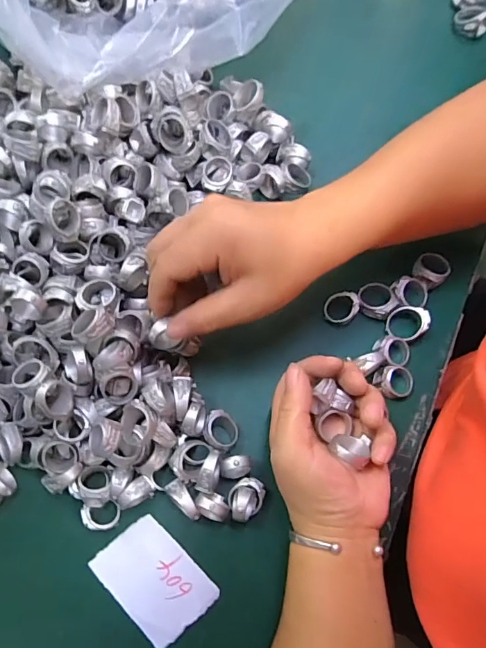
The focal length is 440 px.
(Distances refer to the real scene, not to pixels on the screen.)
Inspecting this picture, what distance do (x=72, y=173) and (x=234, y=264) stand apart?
0.568ft

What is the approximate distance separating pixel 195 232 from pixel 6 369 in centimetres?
16.7

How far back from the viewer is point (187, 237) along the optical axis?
269 mm

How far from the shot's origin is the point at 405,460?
0.321 metres

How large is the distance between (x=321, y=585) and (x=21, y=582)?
0.200 m

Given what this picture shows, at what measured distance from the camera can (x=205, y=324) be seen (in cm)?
27.9

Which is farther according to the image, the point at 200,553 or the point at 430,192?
the point at 430,192

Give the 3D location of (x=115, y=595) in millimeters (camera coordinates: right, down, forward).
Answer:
(-87, 185, 264)

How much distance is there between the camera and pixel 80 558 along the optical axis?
274mm

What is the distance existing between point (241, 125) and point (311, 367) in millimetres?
226

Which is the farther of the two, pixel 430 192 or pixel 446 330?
pixel 446 330

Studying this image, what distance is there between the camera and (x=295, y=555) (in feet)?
0.832

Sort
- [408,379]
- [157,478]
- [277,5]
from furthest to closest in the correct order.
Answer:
1. [277,5]
2. [408,379]
3. [157,478]

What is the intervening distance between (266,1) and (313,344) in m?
0.285

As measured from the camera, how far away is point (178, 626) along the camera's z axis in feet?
0.849

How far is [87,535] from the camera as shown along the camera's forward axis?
28.2 centimetres

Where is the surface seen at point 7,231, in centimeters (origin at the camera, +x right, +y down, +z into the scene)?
(-17.1, -6.2, 32.8)

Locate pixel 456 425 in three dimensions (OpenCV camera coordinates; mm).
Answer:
(138, 70, 295)

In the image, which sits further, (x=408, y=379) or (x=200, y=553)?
(x=408, y=379)

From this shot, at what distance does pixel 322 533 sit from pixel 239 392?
124mm

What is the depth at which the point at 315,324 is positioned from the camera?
0.362 meters

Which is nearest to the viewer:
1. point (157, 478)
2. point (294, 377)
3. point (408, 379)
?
point (294, 377)

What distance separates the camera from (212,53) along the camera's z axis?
1.358 ft
